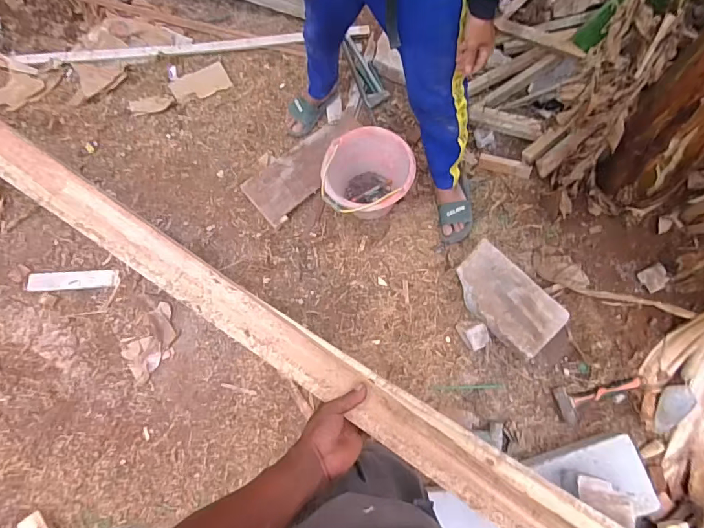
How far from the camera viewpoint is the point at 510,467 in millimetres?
1100

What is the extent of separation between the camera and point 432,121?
1270 mm

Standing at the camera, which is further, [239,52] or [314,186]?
[239,52]

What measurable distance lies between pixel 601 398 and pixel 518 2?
66.60 inches

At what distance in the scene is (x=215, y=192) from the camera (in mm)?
1679

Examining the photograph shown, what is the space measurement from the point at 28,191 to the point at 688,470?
1.72m

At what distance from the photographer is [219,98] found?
1854 mm

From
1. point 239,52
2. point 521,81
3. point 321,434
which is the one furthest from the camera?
point 239,52

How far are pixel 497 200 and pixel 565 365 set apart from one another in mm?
617

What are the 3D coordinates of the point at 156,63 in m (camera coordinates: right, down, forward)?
(-0.840, -0.862, 1.924)

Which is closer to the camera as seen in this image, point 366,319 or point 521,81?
point 366,319

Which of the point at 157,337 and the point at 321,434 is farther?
the point at 157,337

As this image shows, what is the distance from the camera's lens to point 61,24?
2027 mm

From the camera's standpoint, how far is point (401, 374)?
1.40 metres

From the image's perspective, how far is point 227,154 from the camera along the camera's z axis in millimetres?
1736

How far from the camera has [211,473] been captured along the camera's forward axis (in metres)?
1.33

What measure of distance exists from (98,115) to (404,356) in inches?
62.27

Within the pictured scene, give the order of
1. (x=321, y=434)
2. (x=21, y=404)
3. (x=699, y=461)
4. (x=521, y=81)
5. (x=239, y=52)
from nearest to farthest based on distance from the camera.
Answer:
(x=321, y=434)
(x=699, y=461)
(x=21, y=404)
(x=521, y=81)
(x=239, y=52)

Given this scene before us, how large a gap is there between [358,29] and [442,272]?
115.9 centimetres

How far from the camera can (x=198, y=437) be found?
54.02 inches

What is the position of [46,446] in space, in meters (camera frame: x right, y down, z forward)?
(-0.970, 0.579, 1.384)

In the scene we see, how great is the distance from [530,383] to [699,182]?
787 mm

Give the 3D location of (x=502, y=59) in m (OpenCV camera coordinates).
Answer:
(0.611, -0.825, 1.781)
